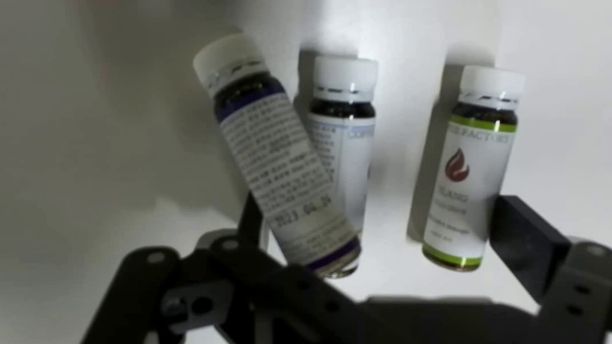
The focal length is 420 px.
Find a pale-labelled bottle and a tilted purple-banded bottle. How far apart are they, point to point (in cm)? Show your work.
Pale-labelled bottle: at (351, 147), depth: about 14.6 cm
Tilted purple-banded bottle: at (285, 169), depth: about 12.7 cm
Difference across the image: about 2.3 cm
Depth difference = 14.6 - 12.7 = 1.9 cm
Straight-line distance = sqrt(difference across the image^2 + depth difference^2) = sqrt(2.3^2 + 1.9^2) = 3.0 cm
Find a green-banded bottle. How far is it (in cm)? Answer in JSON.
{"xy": [470, 175], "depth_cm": 15.8}
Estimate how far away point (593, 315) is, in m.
0.08
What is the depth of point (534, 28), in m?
0.17
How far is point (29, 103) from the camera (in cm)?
14.2
